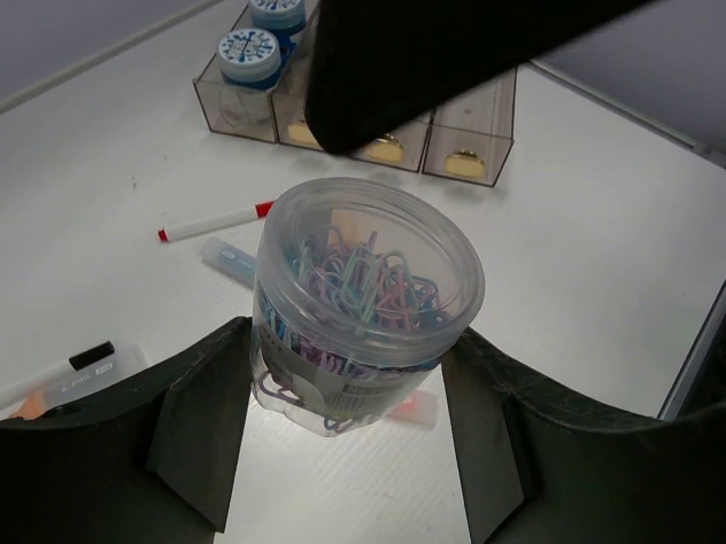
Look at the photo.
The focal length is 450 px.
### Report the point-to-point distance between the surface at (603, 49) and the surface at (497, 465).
The distance separating the surface at (603, 49) and the surface at (497, 465) is roughly 635 mm.

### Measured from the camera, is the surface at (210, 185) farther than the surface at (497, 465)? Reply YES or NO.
YES

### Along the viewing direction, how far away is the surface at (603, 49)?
The depth at the surface at (603, 49) is 561 mm.

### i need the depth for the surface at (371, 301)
The surface at (371, 301) is at a depth of 105 mm.

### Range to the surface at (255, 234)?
From the lens, the surface at (255, 234) is about 426 mm away.

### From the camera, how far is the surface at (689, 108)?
The z-distance from the camera to the surface at (689, 108) is 539 mm.

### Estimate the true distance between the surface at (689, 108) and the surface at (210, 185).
The 3D distance between the surface at (689, 108) and the surface at (210, 185) comes to 567 mm.

